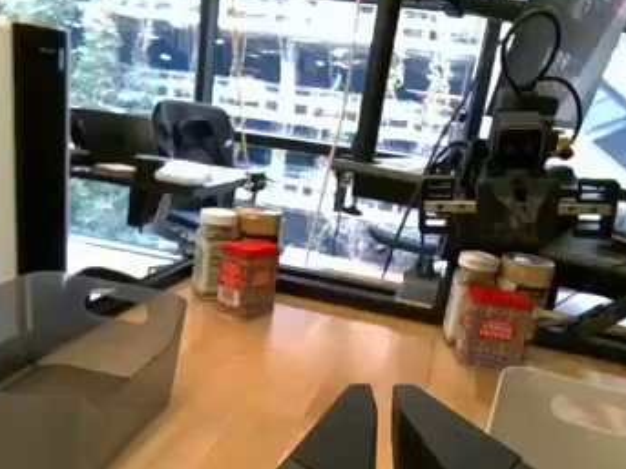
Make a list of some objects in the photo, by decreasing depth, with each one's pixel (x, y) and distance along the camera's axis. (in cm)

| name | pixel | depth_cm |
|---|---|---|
| black office chair | [196, 132] | 295.3 |
| spice jar with tan lid | [254, 223] | 71.5 |
| spice jar with white lid | [219, 227] | 70.0 |
| red spice container | [249, 267] | 67.3 |

